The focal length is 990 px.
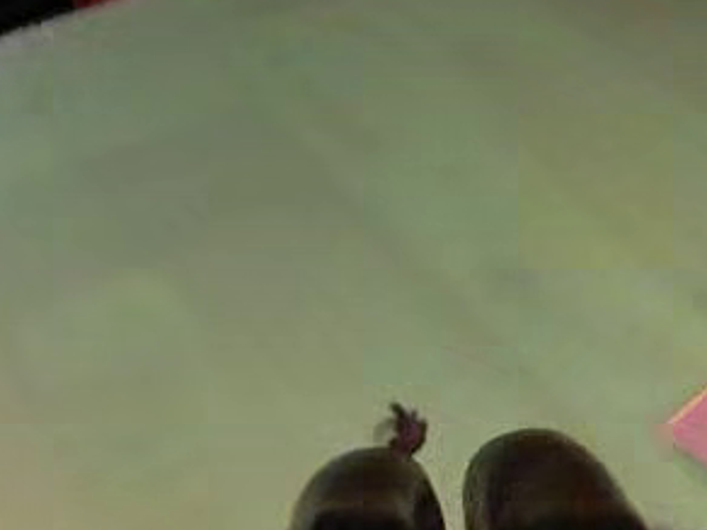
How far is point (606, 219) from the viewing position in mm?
310

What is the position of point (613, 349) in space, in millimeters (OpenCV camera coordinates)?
(71, 24, 265)

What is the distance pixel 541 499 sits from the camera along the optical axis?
0.079 meters

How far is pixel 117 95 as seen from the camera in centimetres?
38.5

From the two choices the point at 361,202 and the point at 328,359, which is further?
the point at 361,202

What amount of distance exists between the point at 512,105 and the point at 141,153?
134mm

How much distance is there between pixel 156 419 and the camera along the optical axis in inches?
10.14

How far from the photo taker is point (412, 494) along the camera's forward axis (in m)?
0.084

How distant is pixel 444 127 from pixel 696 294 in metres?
0.114

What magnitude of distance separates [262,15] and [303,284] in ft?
0.562

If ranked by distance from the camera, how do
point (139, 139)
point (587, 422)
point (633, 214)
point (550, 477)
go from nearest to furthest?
1. point (550, 477)
2. point (587, 422)
3. point (633, 214)
4. point (139, 139)

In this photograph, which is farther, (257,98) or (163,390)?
(257,98)

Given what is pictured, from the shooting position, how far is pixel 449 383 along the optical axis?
0.260 meters

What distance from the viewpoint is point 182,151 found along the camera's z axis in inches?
13.93

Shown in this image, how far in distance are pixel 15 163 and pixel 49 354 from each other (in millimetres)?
103

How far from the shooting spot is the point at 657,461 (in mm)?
235

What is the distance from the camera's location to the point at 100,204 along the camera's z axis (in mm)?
334

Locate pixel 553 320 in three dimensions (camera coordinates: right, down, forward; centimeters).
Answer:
(5.7, 1.6, 27.6)

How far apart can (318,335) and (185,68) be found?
16.3 centimetres

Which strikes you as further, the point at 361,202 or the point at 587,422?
the point at 361,202

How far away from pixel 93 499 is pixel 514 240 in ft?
0.483

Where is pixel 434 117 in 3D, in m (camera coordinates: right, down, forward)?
(0.029, -0.051, 0.359)

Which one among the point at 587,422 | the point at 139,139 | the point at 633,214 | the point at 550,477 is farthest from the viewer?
the point at 139,139
